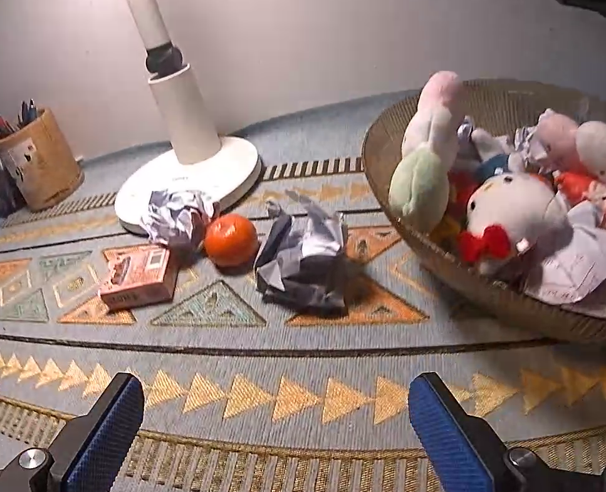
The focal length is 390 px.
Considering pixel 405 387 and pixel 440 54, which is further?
pixel 440 54

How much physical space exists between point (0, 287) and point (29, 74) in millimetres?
303

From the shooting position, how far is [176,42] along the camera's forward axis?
1.254ft

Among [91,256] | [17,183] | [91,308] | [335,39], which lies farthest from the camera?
[17,183]

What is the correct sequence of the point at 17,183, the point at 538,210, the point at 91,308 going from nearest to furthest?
the point at 538,210 < the point at 91,308 < the point at 17,183

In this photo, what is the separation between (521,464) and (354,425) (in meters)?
0.124

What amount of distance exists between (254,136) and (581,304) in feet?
1.272

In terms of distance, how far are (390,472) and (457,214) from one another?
0.142 m

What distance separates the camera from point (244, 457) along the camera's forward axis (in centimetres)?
17.5

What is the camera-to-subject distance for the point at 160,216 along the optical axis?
0.275 metres

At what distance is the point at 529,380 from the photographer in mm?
175

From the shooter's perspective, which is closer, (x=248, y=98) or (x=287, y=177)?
(x=287, y=177)

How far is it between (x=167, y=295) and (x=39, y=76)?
0.407 meters

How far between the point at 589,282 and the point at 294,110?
14.26 inches

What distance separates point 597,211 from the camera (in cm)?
16.9

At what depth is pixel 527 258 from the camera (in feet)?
0.579

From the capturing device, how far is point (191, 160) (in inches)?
15.49

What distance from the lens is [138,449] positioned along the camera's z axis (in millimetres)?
184

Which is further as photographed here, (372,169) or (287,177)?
(287,177)

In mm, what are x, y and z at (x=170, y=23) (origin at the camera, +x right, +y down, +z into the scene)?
(-143, -256, 367)

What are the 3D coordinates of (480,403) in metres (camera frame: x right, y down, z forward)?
(0.094, 0.080, 0.174)

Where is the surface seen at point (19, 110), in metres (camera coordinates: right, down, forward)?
(-0.419, -0.216, 0.441)

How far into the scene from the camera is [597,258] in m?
0.148
